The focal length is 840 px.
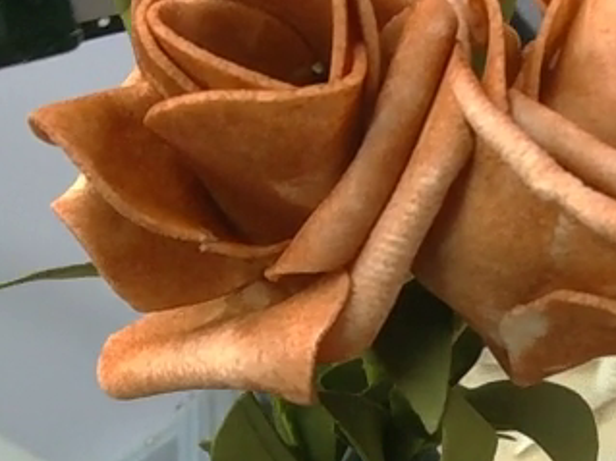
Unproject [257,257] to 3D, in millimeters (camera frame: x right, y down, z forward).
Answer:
(-5, 3, 90)

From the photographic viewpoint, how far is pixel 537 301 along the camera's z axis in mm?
89

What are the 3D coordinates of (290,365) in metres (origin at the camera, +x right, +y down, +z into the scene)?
(-0.001, 0.014, 0.084)

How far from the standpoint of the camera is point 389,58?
8.9cm

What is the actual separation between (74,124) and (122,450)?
0.909 m

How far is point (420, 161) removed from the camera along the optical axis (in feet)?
0.284

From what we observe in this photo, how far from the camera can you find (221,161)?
0.089 metres

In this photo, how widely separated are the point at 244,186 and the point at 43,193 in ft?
2.417

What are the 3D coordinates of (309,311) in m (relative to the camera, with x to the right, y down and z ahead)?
(0.000, 0.008, 0.086)

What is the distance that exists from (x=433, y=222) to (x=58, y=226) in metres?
0.756

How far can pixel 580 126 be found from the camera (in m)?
0.091

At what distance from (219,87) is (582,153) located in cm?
3.8

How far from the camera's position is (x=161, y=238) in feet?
0.298

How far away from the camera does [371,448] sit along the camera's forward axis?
0.357ft

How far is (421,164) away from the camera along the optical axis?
0.282 ft

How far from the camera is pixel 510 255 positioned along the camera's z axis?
0.287 feet

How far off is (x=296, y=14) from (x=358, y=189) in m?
0.023
